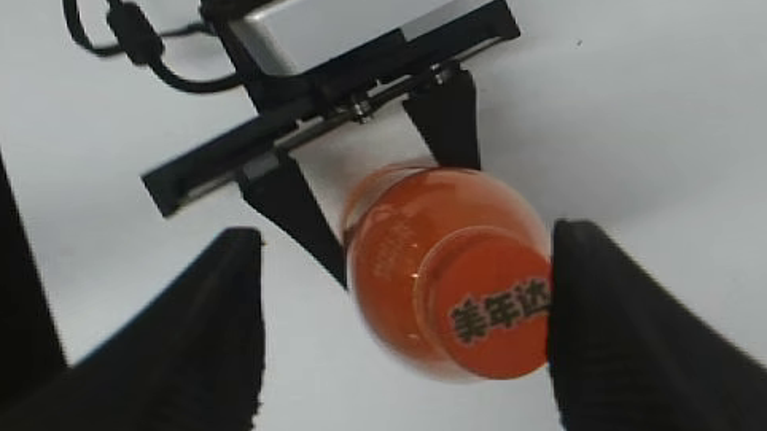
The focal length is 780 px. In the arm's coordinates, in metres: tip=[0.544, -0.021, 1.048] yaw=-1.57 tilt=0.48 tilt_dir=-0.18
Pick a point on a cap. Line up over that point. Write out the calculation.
Cap: pixel (490, 306)
Where the gripper would land: (378, 234)
Offset right in the image ≈ 0.019 m
Offset up in the image ≈ -0.010 m
Image right, in the arm's axes = (cos(yaw), sin(yaw)) = (cos(-1.57), sin(-1.57)) = (0.001, -1.000)
Image up, in the arm's axes = (-sin(yaw), cos(yaw)) = (1.000, 0.001)
Move = offset right * image right + offset up * image up = 0.019 * (0.001, -1.000) + (-0.010) * (1.000, 0.001) = (-0.010, -0.019) m
Target = tip + move = (0.544, -0.021) + (-0.010, -0.019) = (0.534, -0.040) m
Distance to move = sqrt((-0.010)^2 + (-0.019)^2) = 0.021 m
Lined up already (within 0.02 m)? 0.021 >= 0.02, so no
